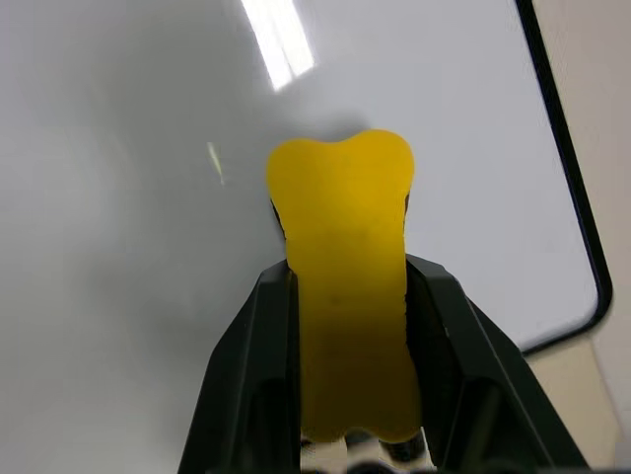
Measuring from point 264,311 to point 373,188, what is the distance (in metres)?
0.037

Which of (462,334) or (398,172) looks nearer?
(462,334)

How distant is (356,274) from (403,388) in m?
0.026

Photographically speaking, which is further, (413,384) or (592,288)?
(592,288)

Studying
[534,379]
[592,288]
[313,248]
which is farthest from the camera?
[592,288]

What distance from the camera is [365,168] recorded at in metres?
0.090

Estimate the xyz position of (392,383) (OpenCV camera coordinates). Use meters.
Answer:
(0.017, 0.030, 0.080)

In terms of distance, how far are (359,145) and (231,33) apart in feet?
0.166

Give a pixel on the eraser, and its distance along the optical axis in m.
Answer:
(345, 258), 0.084 m

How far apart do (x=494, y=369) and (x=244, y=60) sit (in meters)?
0.097

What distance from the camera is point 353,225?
8.6cm

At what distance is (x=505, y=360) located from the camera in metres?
0.063

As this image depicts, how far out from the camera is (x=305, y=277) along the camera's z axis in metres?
0.084

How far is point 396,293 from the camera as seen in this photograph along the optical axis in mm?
81

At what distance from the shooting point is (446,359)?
67 millimetres

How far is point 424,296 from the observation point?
77mm

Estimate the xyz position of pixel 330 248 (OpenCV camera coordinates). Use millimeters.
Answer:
(4, 3, 85)

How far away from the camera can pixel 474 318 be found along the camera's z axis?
68 mm
